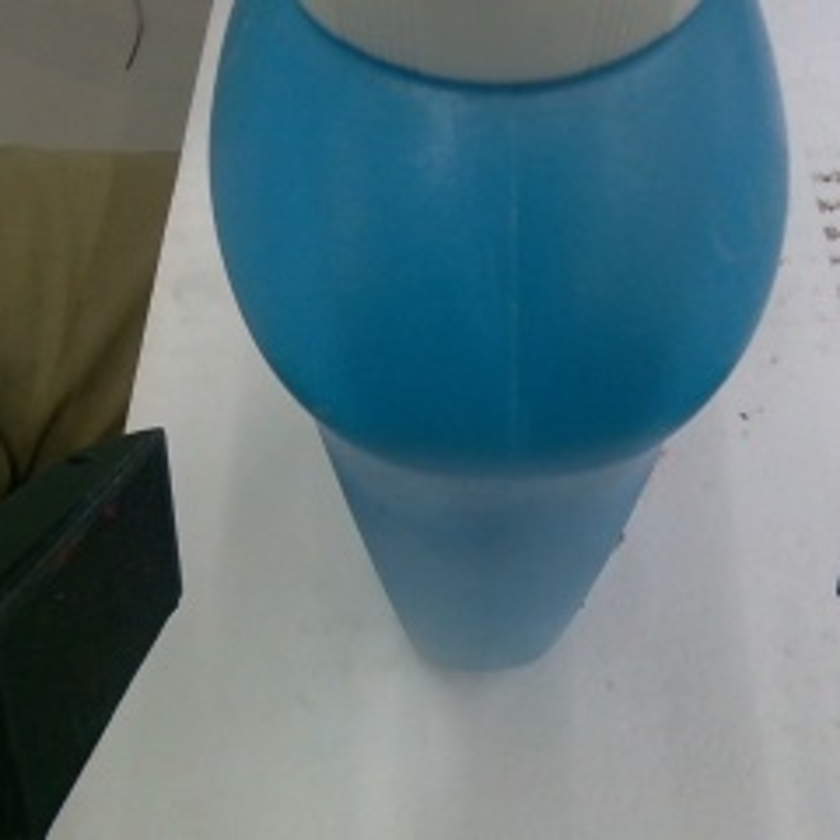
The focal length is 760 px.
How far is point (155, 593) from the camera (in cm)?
8.9
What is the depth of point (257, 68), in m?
0.057
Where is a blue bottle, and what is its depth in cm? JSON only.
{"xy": [502, 239], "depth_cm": 5.4}
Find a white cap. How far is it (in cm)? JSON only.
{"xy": [456, 40], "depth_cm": 4.7}
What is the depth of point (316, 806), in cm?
18.8
